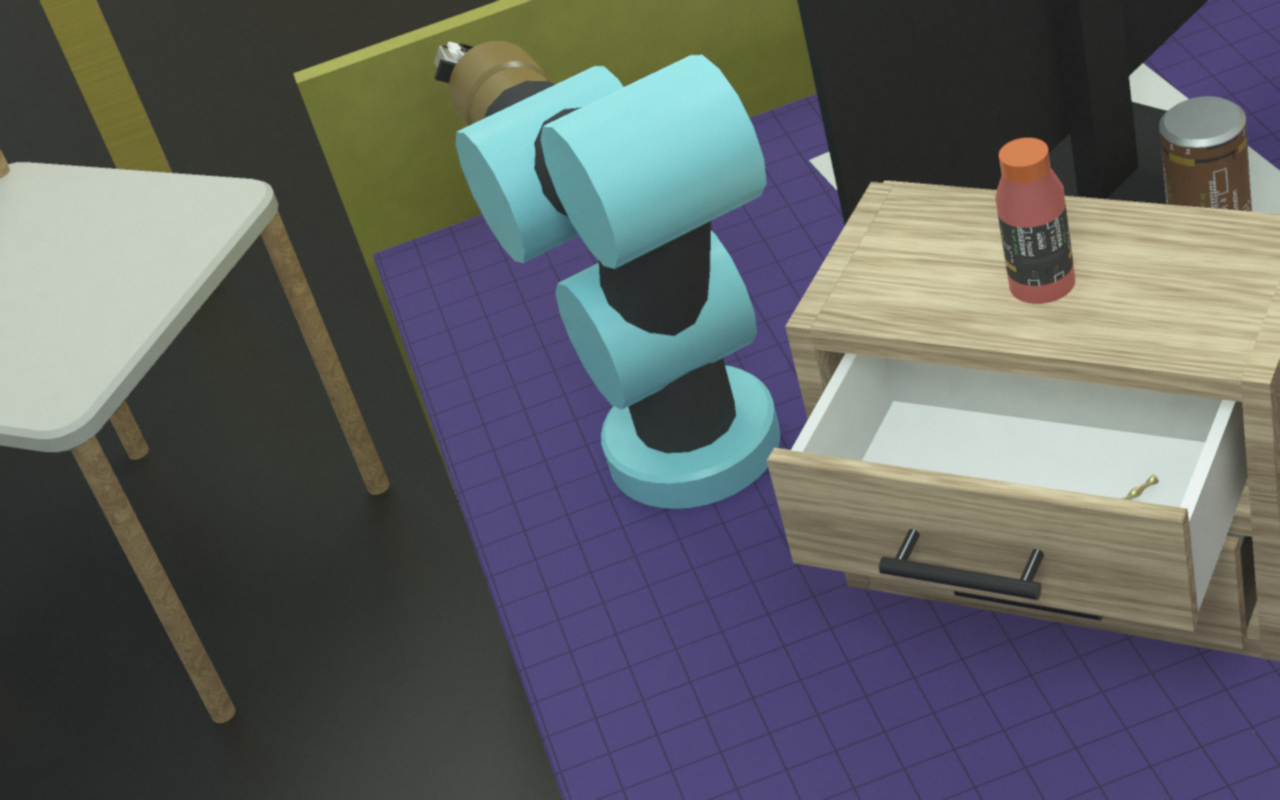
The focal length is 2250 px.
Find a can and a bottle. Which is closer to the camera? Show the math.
Can: pixel (1206, 155), depth: about 174.1 cm
Bottle: pixel (1033, 224), depth: about 139.7 cm
Compare the depths: 139.7 < 174.1
Answer: bottle
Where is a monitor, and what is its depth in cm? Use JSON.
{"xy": [989, 90], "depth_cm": 175.9}
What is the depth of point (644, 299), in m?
1.60
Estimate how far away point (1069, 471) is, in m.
1.48
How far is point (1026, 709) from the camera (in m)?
1.51
